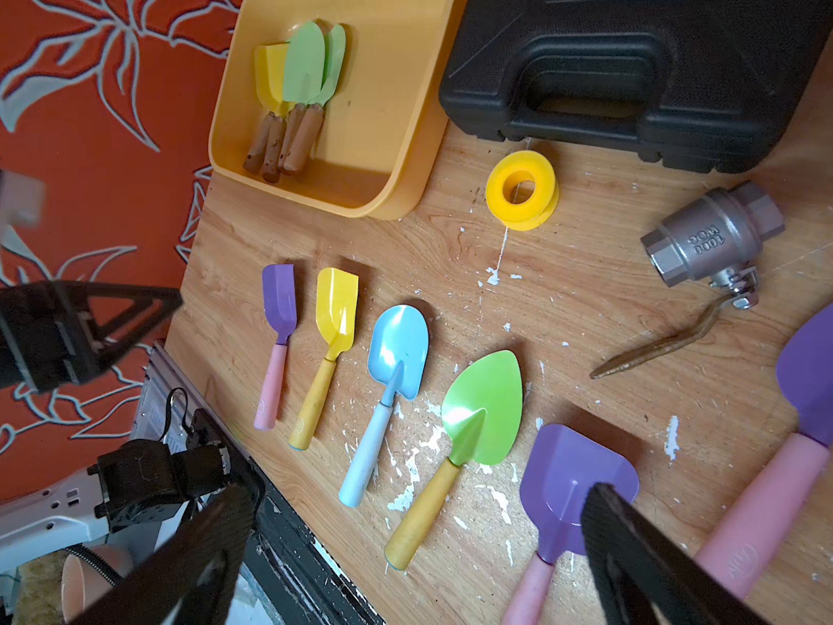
[request] For a straight-on approach to the pink handle near (x=741, y=545), what lateral and vertical repositioning does the gripper need first? Answer in a sentence.
[reply] Shift it 18.6 centimetres to the right and 11.8 centimetres down.
[request] Guess how far the pink handle near (x=741, y=545) is from the lens. Answer in a sentence.
[reply] It's about 20.1 centimetres away.
[request] Is it the yellow shovel near (x=335, y=283) or the purple blade near (x=276, y=276) that's closer to the gripper fingers? Answer in a sentence.
[reply] It would be the yellow shovel.
